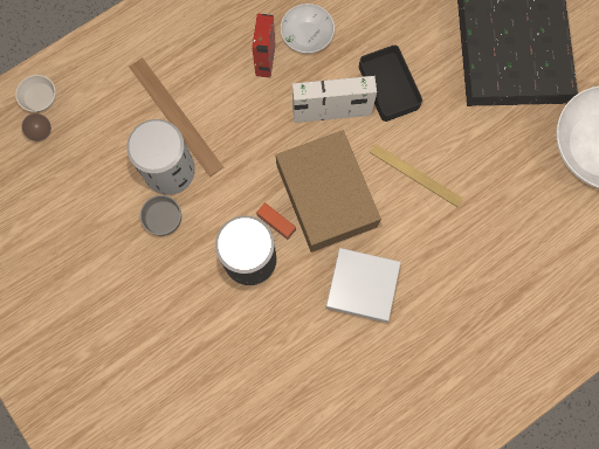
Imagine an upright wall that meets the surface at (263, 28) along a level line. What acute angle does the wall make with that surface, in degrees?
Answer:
approximately 89°
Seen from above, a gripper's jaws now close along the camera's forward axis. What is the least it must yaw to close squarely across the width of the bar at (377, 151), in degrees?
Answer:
approximately 34°
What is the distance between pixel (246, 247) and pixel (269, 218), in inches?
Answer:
approximately 4.4 inches
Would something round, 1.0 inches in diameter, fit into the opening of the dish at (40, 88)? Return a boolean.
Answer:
true
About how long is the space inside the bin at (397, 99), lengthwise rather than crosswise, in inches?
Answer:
approximately 3.8 inches
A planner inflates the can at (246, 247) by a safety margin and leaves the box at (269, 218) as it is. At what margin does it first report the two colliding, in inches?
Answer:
approximately 0.7 inches
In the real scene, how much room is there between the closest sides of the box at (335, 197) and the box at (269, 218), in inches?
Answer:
approximately 0.3 inches
